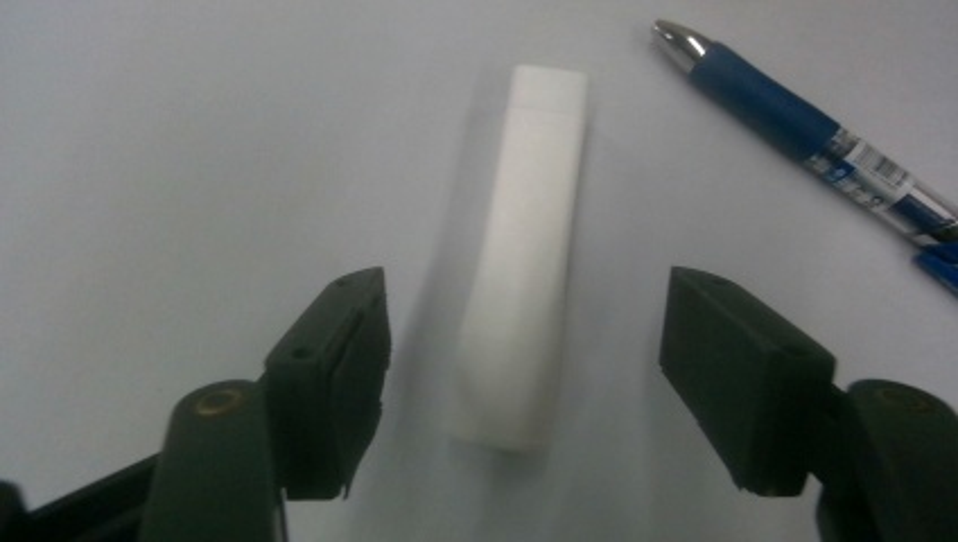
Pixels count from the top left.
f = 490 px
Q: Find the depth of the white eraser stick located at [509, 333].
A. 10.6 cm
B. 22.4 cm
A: A.
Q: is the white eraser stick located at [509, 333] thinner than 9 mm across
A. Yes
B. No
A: B.
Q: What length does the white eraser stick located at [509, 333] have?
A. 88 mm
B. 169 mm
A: A.
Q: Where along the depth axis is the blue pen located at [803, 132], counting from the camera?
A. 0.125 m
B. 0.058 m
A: A.
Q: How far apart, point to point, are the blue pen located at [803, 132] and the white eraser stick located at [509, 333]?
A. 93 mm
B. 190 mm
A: A.
